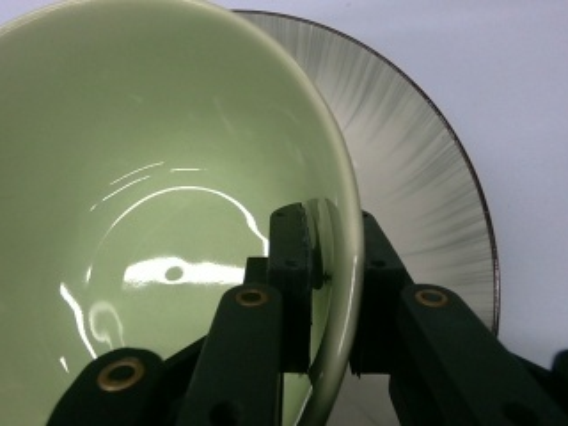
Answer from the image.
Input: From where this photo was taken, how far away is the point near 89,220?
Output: 12.2 cm
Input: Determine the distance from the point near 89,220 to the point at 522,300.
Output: 13.5 cm
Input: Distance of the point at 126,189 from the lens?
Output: 12.4 cm
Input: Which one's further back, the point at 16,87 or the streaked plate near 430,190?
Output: the streaked plate near 430,190
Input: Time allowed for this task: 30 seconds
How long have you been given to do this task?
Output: I have been given 30 seconds.
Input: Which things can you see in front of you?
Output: Green bowl, streaked plate, gripper fingers
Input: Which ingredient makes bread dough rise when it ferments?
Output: Yeast
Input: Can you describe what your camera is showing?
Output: Dark gripper fingers are pinching the rim of a shiny green bowl, with a grey-streaked plate beneath it on a pale surface.
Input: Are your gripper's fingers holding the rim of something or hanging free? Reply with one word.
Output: Holding
